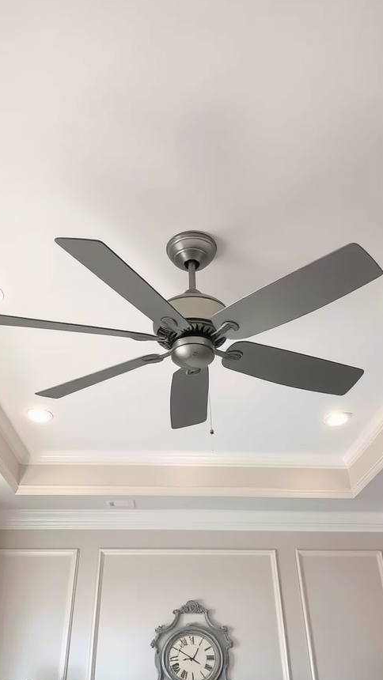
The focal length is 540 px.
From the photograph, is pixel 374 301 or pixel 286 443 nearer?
pixel 374 301

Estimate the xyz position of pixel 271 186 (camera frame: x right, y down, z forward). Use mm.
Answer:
(268, -514, 1821)

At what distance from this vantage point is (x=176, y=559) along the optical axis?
3.89 meters

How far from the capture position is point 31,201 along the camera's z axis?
1.87m

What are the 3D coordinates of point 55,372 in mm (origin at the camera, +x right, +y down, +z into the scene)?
(-706, 167, 2819)

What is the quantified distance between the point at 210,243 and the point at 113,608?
9.28 feet

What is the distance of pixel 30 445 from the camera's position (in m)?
3.61

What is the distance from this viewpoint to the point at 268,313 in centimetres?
159

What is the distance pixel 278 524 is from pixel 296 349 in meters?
1.95

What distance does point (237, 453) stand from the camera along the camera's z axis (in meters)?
3.78

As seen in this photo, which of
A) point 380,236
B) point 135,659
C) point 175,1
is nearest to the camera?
point 175,1

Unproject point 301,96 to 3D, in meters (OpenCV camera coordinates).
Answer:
(0.31, -0.70, 1.56)

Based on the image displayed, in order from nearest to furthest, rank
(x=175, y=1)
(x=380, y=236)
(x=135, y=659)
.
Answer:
1. (x=175, y=1)
2. (x=380, y=236)
3. (x=135, y=659)

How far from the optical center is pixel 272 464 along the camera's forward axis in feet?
12.6

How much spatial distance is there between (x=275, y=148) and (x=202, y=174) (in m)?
0.25

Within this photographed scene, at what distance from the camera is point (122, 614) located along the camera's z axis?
367 centimetres

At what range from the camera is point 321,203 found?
1882 millimetres

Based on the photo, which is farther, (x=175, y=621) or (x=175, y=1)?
(x=175, y=621)

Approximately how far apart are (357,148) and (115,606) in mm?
3310

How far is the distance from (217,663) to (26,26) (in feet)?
12.0

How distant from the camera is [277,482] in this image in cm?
378

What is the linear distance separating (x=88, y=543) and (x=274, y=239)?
285 cm

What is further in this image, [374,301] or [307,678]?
[307,678]
